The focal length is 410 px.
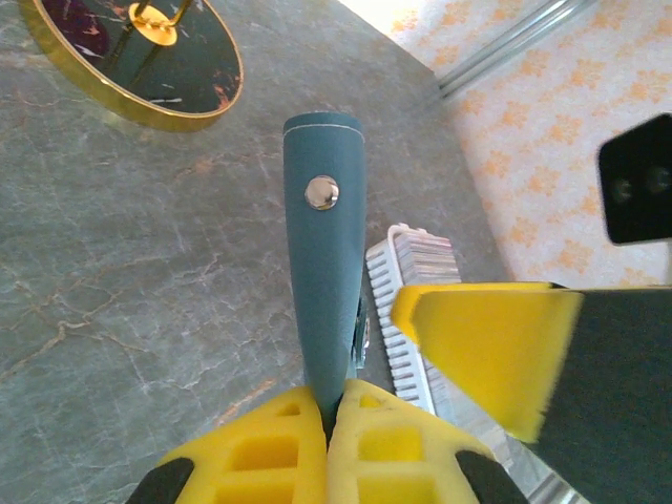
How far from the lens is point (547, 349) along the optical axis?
8.6 cm

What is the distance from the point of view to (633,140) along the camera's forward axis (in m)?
0.148

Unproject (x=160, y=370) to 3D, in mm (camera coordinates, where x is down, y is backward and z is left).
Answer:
(68, -238, 99)

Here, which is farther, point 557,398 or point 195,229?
point 195,229

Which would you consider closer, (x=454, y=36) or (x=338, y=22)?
(x=338, y=22)

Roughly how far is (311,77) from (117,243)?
31.9 centimetres

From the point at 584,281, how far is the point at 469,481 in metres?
0.727

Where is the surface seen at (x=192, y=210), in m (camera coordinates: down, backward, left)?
(-0.030, -0.293, 0.098)

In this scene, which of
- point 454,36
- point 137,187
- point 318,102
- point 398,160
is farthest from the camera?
point 454,36

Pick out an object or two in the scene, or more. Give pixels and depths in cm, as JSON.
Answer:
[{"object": "snapped-shut teal wallet", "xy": [323, 264], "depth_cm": 7.9}]

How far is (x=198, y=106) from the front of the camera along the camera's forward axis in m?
0.306

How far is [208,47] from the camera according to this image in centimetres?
33.7

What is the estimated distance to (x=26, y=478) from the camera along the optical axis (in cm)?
18.1

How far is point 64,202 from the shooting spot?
0.233m

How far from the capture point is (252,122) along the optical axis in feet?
1.227

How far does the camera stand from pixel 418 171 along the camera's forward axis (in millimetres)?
592

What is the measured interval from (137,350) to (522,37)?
0.826m

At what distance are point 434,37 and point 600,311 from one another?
77.5 cm
